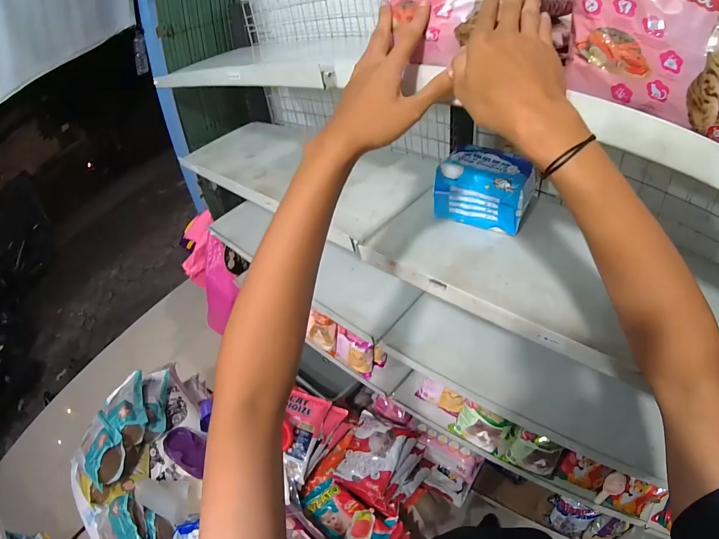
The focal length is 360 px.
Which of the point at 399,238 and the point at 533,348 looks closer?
the point at 399,238

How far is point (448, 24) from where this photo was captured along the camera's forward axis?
11.76 inches

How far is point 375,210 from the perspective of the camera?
69.4cm

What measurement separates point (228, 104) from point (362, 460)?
4.530ft

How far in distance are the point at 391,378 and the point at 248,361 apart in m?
0.866

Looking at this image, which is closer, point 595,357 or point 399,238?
point 595,357

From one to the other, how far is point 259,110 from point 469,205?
102.1 centimetres

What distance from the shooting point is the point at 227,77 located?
59.2cm

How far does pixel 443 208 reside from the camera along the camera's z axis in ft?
2.059

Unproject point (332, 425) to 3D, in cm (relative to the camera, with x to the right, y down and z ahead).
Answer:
(-10.4, 53.4, 116.9)

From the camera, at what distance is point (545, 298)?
0.480 meters

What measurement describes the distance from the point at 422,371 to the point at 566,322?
1.337ft

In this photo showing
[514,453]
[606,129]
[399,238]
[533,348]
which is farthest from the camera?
[514,453]

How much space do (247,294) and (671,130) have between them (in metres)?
0.387

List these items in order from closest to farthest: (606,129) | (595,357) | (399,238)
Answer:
(606,129) < (595,357) < (399,238)

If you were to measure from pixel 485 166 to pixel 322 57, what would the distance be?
647mm

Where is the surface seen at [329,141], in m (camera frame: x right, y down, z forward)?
(-0.028, -0.112, 0.307)

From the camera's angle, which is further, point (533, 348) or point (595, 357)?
point (533, 348)

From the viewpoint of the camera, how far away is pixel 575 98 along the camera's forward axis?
0.249m

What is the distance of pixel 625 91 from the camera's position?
0.209m

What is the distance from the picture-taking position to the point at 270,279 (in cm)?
30.2

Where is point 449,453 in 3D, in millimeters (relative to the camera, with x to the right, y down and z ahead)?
(308, 670, 1165)

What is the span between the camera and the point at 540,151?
21.4 cm
